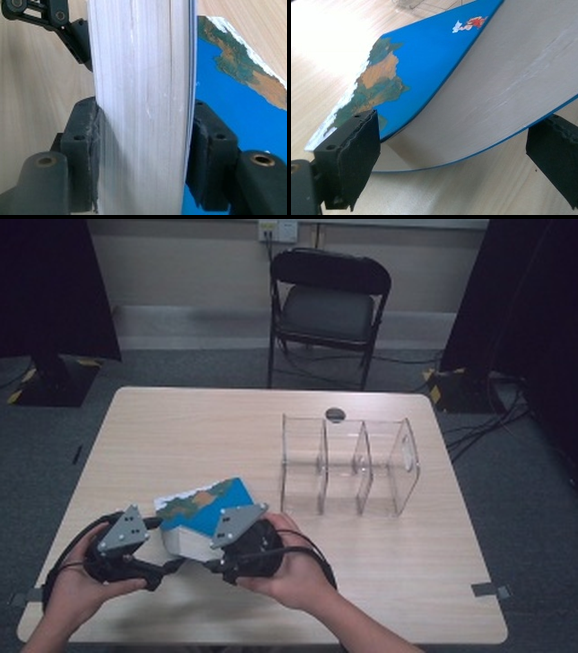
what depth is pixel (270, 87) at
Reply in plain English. The distance between the lens and pixel (270, 87) is 11.8 in.
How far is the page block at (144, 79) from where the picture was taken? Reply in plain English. From the viewpoint of this photo, the page block at (144, 79) is 3.4 in away.
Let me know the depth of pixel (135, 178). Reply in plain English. Looking through the camera, pixel (135, 178) is about 3.7 in away.
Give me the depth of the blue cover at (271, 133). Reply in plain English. The distance from the camera to the blue cover at (271, 133) is 10.7 in.
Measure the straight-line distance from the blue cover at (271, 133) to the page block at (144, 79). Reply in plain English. The direct distance between the blue cover at (271, 133) and the page block at (144, 79) works out to 8.9 in.
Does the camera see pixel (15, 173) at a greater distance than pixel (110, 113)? yes
